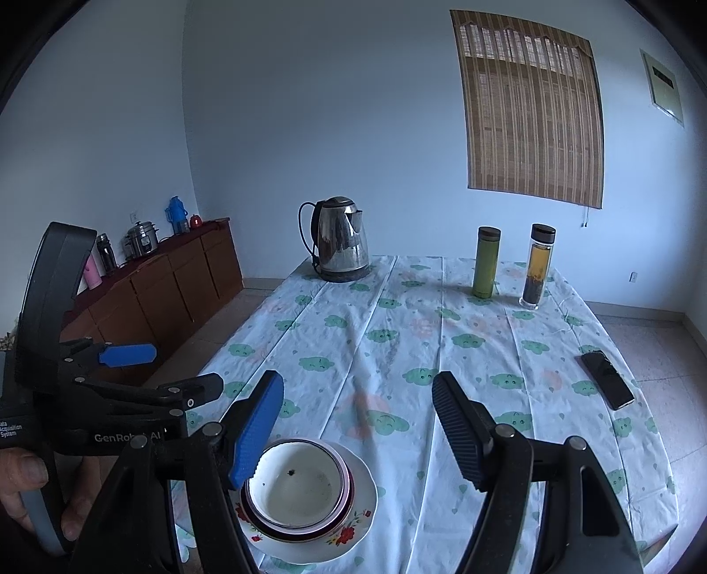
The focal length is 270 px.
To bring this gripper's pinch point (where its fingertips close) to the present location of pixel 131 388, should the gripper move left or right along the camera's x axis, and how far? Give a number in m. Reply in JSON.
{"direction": "left", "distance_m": 0.118}

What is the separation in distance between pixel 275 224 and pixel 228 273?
703mm

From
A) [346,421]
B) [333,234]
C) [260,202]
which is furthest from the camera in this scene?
[260,202]

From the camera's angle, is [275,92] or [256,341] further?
[275,92]

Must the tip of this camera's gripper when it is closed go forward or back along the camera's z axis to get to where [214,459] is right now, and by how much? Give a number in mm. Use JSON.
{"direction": "back", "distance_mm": 59}

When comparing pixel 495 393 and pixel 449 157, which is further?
pixel 449 157

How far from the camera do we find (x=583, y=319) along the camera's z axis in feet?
1.790

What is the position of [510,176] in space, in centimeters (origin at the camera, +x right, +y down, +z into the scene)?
(112.9, -93.6, 160.0)

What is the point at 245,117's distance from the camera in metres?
1.855

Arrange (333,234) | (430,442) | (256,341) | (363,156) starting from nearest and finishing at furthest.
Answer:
(430,442)
(256,341)
(333,234)
(363,156)

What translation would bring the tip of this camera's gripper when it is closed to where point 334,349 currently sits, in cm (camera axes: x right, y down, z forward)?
(-4.8, 5.9, 43.6)

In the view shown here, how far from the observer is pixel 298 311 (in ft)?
2.317

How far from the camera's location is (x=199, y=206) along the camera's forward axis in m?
2.446

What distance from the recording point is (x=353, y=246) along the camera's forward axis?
0.816 meters

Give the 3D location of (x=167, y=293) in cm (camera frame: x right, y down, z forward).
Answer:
(-150.5, -8.7, 178.0)

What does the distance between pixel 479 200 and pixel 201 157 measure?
2.617 m

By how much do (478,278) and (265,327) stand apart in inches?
22.50

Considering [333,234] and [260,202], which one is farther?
[260,202]

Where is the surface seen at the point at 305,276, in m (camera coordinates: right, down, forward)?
(-0.171, -0.093, 0.896)

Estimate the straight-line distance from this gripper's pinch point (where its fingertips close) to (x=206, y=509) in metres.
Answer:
0.092

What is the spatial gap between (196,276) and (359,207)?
1516 mm

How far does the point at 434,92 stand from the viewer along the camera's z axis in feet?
4.722

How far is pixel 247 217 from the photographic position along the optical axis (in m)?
2.374

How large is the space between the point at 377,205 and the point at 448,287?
57.23 inches

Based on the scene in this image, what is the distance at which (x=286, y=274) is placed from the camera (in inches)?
102.12

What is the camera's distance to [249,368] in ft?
1.732

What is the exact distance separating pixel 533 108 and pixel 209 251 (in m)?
2.950
